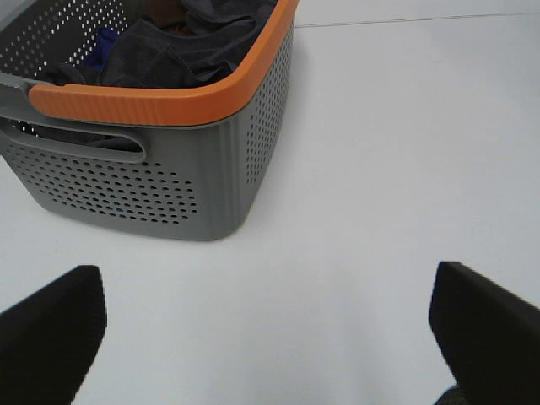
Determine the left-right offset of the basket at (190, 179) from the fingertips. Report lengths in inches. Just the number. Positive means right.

-2.4

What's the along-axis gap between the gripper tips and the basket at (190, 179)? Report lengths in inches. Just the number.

8.4

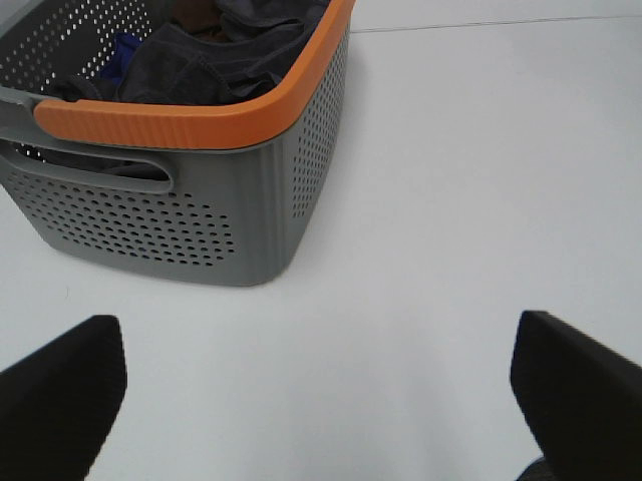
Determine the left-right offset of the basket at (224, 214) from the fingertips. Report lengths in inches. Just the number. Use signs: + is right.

-2.4

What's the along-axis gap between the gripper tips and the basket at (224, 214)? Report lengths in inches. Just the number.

8.5

